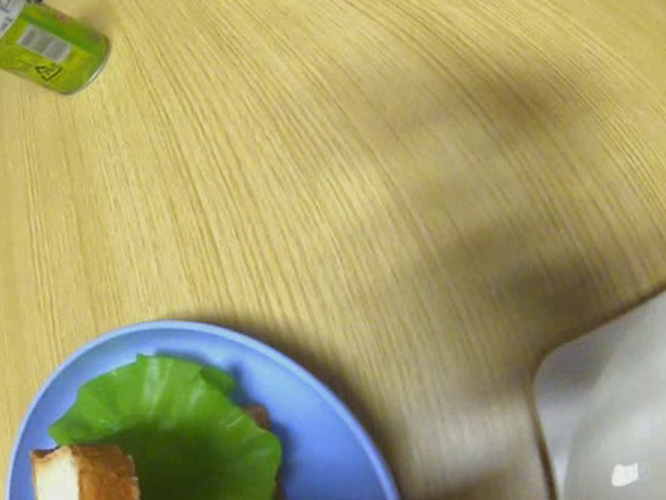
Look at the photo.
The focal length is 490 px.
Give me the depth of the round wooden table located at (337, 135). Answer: About 22.0 cm.
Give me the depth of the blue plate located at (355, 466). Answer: About 15.4 cm.
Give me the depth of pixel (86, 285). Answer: About 25.3 cm.
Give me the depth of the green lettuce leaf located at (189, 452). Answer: About 16.4 cm.
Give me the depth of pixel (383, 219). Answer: About 19.9 cm.
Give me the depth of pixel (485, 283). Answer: About 17.6 cm.
